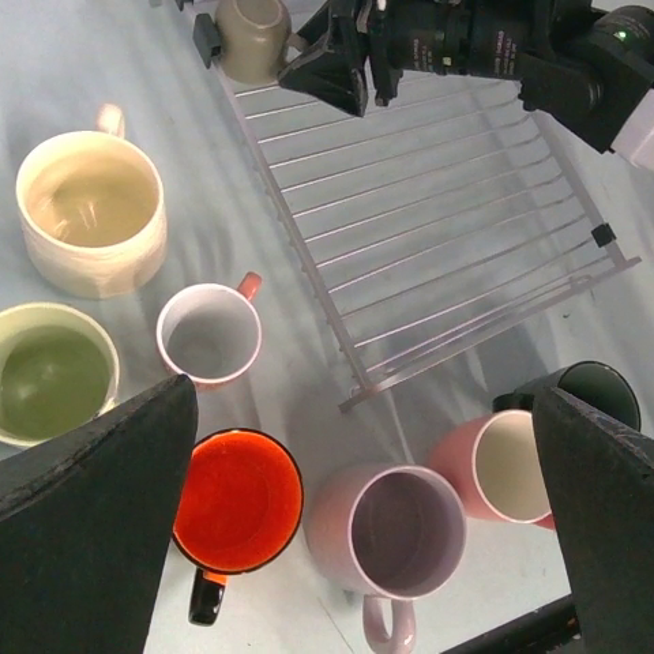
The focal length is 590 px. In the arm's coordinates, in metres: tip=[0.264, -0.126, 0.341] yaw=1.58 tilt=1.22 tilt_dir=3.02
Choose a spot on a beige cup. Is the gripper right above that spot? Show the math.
Beige cup: pixel (90, 190)
Where the gripper would land: (216, 478)
Gap right in the picture ≈ -0.113 m
Gap up in the picture ≈ 0.212 m
Picture right, in the arm's axes = (cos(yaw), sin(yaw)) = (cos(1.58), sin(1.58)) = (-0.009, 1.000)
Picture up, in the arm's axes = (-sin(yaw), cos(yaw)) = (-1.000, -0.009)
Move = gap right * picture right + gap up * picture up = -0.113 * (-0.009, 1.000) + 0.212 * (-1.000, -0.009) = (-0.211, -0.115) m
New position = tip + move = (0.264, -0.126) + (-0.211, -0.115) = (0.053, -0.241) m
Distance to move = sqrt((-0.211)^2 + (-0.115)^2) = 0.240 m
Lined up (within 0.02 m)? 0.240 >= 0.02, so no
